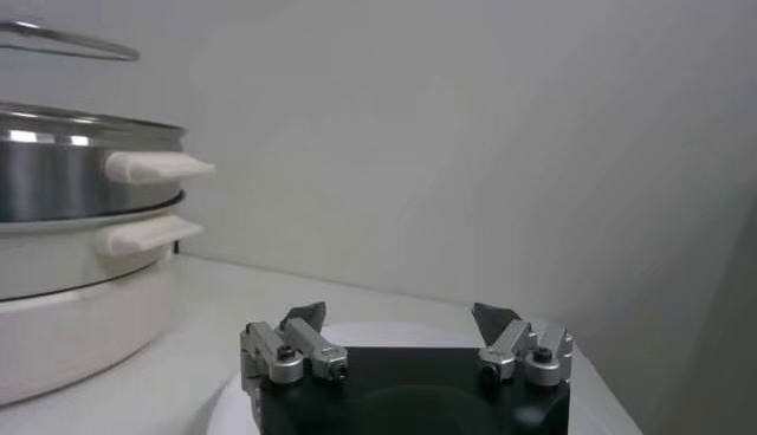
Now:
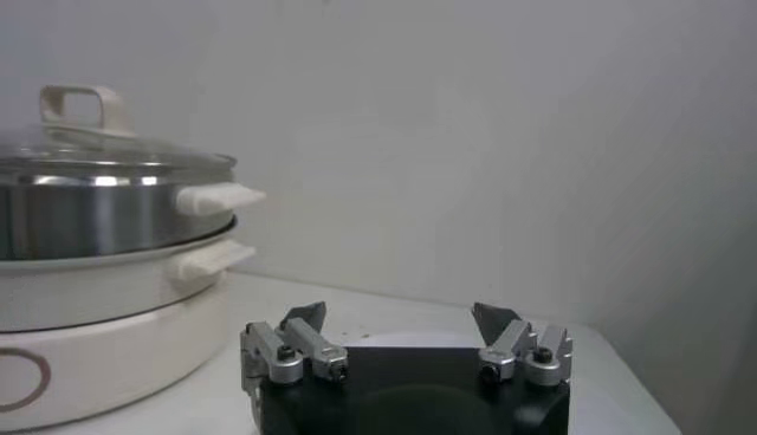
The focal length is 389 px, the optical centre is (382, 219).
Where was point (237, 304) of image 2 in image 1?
[187, 288]
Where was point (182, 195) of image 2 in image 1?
[113, 159]
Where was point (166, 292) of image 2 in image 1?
[91, 269]
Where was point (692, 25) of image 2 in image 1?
[667, 19]
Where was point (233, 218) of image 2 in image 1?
[181, 192]
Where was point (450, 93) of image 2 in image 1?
[423, 76]
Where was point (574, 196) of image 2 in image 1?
[544, 188]
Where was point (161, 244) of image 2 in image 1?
[89, 213]
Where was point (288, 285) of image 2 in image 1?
[245, 271]
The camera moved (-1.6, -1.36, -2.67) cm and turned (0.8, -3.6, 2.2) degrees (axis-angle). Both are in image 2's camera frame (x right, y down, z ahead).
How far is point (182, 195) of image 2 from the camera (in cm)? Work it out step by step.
Match in image 1: (113, 159)
Lens distortion: small
With the camera's turn undone = (113, 159) rotated by (-0.8, 3.6, -2.2) degrees = (146, 176)
Shift in x = 146 - 182 = -36 px
Pixels from centre = 146 - 382 = -236 px
Depth = (focal length × move right - pixels from centre × move ahead) / shift = (389 × (-1.6) - (-236) × (-2.67)) / (-36) = (-622.4 - 630.12) / (-36) = -1252.52 / (-36) = 34.8 cm
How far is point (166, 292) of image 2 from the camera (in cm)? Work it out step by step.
Match in image 1: (91, 269)
Lens distortion: small
With the camera's turn undone = (91, 269) rotated by (-0.8, 3.6, -2.2) degrees = (129, 282)
Shift in x = 129 - 166 = -37 px
Pixels from centre = 129 - 382 = -253 px
Depth = (focal length × move right - pixels from centre × move ahead) / shift = (389 × (-1.6) - (-253) × (-2.67)) / (-37) = (-622.4 - 675.51) / (-37) = -1297.91 / (-37) = 35.1 cm
